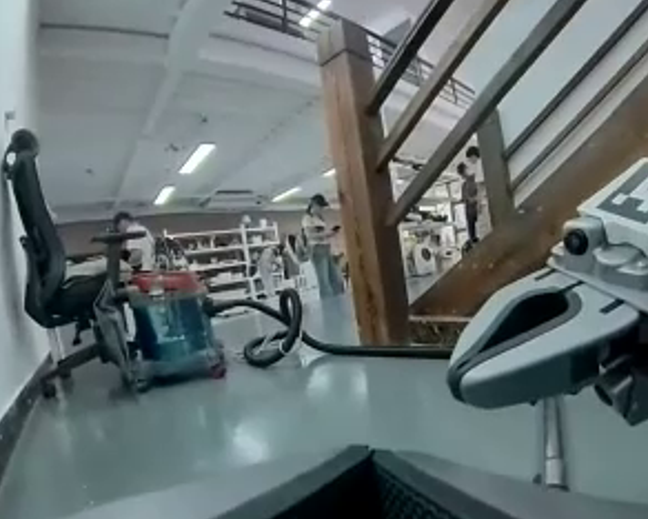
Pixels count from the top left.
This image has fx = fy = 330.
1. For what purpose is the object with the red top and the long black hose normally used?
It is normally used to suck up dust and debris from floors.
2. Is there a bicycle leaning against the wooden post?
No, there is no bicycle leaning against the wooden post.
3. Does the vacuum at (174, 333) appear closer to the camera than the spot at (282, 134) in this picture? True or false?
true
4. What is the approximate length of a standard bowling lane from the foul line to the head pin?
About 18 metres (60 feet)
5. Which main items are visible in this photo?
Office chair, vacuum cleaner with hose, wooden staircase, shelves, people, robotic gripper
